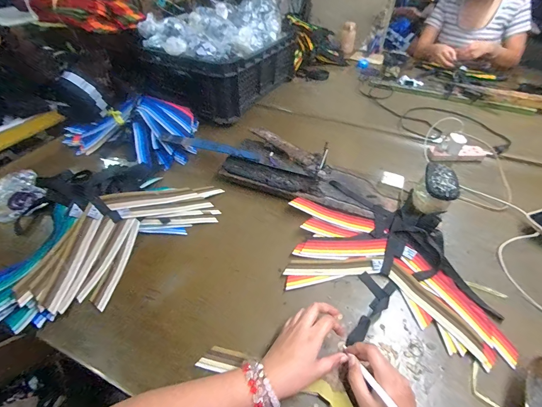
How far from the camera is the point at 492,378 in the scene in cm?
41.1

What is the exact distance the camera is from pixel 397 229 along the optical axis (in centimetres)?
56.4

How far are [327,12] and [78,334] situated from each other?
188.1cm

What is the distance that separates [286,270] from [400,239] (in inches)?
9.21

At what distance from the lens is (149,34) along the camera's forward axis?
0.889 meters

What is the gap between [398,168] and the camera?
864 millimetres

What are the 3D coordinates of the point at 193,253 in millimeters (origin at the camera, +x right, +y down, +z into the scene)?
(-153, 99, 558)

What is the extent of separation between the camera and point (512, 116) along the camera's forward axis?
1066 millimetres

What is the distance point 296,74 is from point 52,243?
1.114m

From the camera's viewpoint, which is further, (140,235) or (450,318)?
(140,235)

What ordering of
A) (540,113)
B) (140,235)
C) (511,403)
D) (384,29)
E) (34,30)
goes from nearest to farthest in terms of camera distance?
(511,403) < (140,235) < (34,30) < (540,113) < (384,29)

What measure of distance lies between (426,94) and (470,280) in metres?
0.894

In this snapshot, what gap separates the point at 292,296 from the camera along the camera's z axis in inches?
19.55

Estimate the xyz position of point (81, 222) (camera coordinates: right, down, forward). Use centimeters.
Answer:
(-36.2, 3.7, 53.4)

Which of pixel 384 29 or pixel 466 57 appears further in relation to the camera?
pixel 384 29

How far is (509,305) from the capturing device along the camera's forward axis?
50.1 cm

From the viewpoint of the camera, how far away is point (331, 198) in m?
0.642

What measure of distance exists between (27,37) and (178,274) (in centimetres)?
80.3

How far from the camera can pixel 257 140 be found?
79.1cm

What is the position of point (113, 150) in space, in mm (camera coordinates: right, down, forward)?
(-472, -159, 838)

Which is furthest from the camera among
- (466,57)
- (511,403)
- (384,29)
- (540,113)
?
(384,29)

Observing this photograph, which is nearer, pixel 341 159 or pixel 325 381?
pixel 325 381

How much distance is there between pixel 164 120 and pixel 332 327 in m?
0.700
